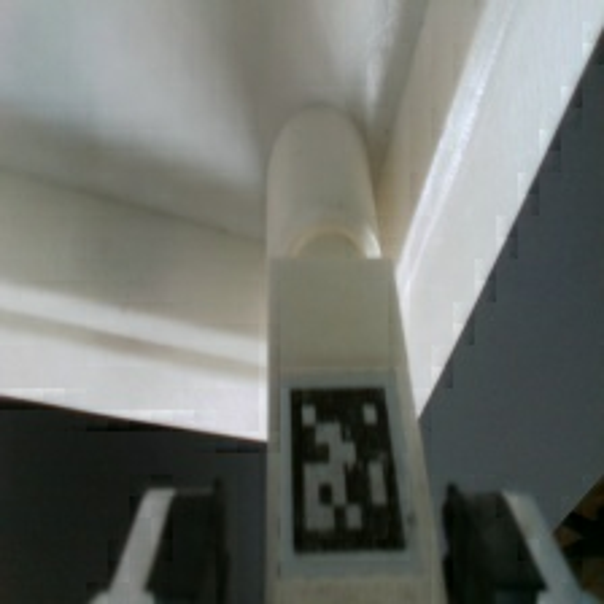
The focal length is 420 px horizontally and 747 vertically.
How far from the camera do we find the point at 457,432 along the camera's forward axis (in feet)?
0.695

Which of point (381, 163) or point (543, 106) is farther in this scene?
point (381, 163)

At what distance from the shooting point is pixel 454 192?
0.109 meters

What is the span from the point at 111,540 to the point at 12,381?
0.128m

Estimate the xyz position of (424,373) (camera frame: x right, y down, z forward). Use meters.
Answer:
(0.040, 0.014, 0.143)

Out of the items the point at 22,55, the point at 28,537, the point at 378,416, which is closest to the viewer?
the point at 378,416

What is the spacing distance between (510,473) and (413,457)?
0.589 ft

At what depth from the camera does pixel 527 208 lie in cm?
15.1

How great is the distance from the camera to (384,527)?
0.077 meters

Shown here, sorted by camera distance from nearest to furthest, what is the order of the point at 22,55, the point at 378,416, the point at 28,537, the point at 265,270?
the point at 378,416 → the point at 22,55 → the point at 265,270 → the point at 28,537

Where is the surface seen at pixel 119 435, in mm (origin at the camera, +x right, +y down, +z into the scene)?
(-86, 36, 197)

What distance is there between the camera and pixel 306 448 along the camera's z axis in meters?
0.083

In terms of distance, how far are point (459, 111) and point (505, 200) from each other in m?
0.023

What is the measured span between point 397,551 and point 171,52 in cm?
9.1

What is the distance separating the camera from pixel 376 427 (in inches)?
3.34

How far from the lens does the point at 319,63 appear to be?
119mm

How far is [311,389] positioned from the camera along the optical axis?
0.289ft

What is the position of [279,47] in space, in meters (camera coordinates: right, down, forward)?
(-0.007, -0.038, 0.117)

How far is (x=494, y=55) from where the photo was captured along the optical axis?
0.092m

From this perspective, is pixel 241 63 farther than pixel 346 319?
Yes

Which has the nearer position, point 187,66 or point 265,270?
point 187,66

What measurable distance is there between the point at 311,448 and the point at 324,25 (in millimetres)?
66

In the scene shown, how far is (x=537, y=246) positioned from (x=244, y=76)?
0.374 feet
